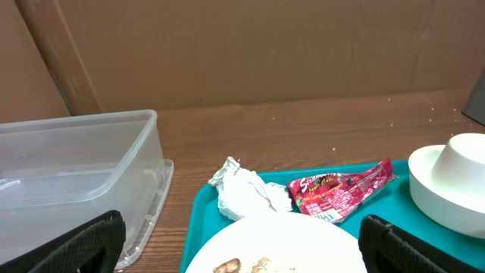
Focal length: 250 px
wrist-cam gripper alignment to the white plate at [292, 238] - Right 2 inches / down 5 inches
end effector tip to the teal tray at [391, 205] distance - 11 inches
end effector tip to the red wrapper distance - 9 inches
the white plate along-axis offset from the gripper tips - 4 inches
the white bowl at [447, 166] lateral offset from the fingertips - Right 8 inches
